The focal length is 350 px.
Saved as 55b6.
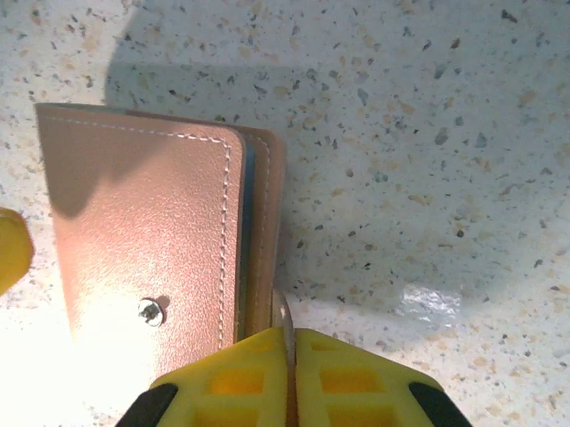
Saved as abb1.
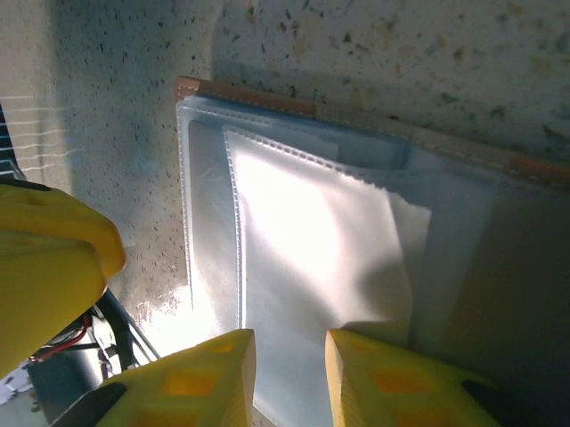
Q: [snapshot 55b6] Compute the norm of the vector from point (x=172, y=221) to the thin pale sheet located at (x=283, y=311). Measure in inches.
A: Straight line: 1.4 inches.
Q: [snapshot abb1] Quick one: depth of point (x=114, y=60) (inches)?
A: About 6.4 inches.
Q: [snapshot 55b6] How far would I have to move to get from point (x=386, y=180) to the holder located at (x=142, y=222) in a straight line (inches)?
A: About 2.6 inches apart.
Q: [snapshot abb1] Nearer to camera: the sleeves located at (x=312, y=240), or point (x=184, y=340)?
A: It looks like the sleeves located at (x=312, y=240) is nearer.
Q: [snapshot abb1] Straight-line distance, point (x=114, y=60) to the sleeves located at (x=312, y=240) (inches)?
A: The distance is about 5.5 inches.
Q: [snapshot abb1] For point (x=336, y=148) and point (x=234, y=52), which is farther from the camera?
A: I think point (x=234, y=52).
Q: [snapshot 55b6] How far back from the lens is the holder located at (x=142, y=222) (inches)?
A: The camera is 3.4 inches from the holder located at (x=142, y=222).
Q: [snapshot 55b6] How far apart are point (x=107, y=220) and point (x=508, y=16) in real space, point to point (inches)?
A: approx 4.4 inches
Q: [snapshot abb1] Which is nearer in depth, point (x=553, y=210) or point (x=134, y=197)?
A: The nearer one is point (x=553, y=210).
